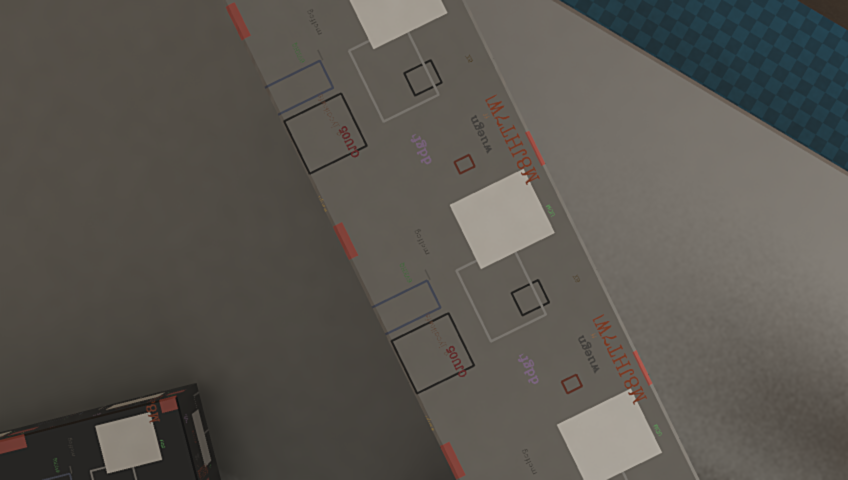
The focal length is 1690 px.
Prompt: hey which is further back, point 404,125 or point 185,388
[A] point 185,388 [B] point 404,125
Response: A

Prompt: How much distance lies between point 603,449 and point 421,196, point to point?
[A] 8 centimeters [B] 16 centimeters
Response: A

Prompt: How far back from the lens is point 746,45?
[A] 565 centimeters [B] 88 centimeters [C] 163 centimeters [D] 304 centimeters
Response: C

